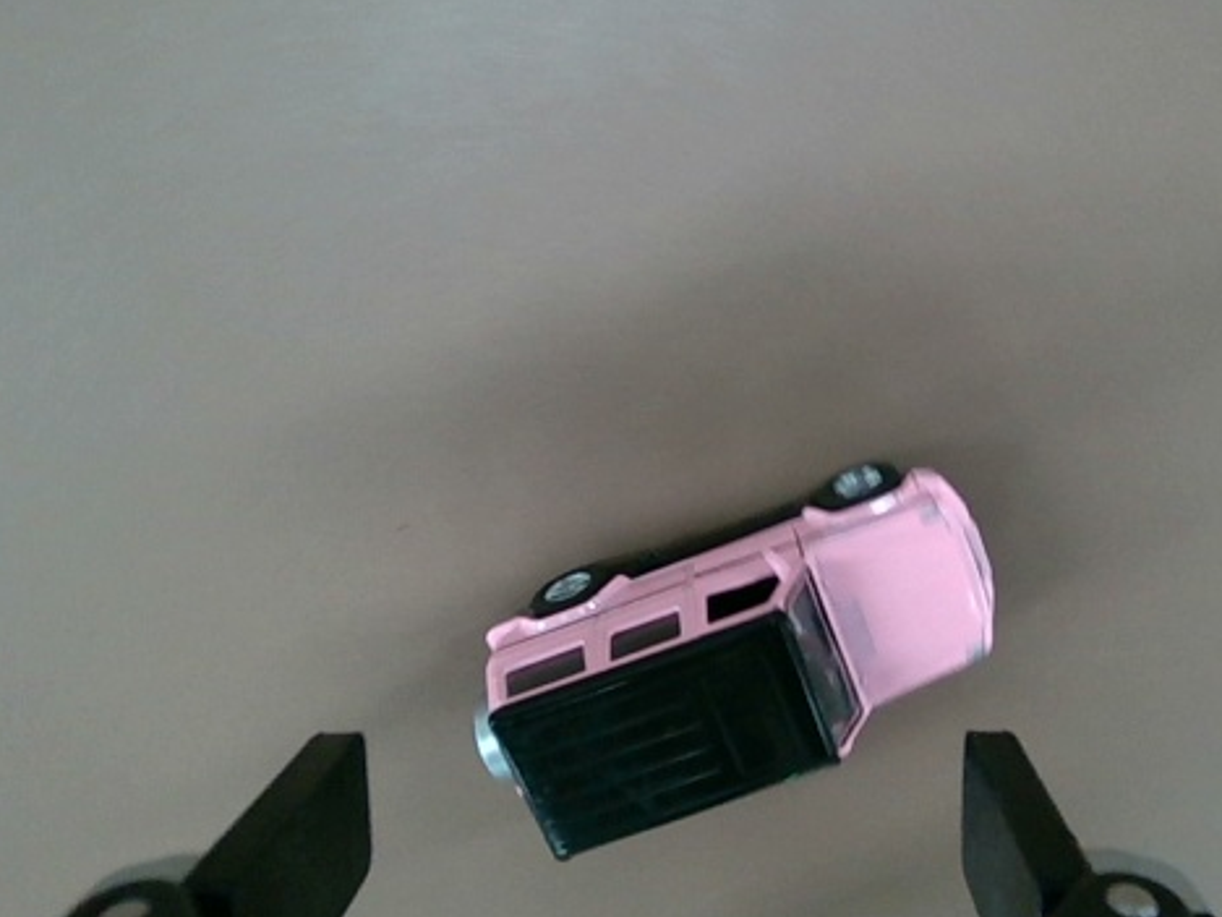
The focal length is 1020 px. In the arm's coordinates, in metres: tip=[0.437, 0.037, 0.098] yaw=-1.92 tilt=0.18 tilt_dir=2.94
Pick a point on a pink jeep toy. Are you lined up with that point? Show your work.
Pink jeep toy: pixel (698, 672)
Spot straight below the gripper: (680, 498)
Gap right in the image ≈ 0.005 m
Gap up in the image ≈ -0.019 m
Image right, in the arm's axes = (cos(yaw), sin(yaw)) = (cos(-1.92), sin(-1.92)) = (-0.342, -0.940)
Image up, in the arm's axes = (-sin(yaw), cos(yaw)) = (0.940, -0.342)
Move = gap right × image right + gap up × image up = 0.005 × (-0.342, -0.940) + (-0.019) × (0.940, -0.342) = (-0.020, 0.002) m
Target = tip + move = (0.437, 0.037) + (-0.020, 0.002) = (0.417, 0.039) m
Length of the move = √((-0.020)² + 0.002²) = 0.02010 m
Lined up (within 0.02 m)? 0.02010 ≥ 0.02, so no
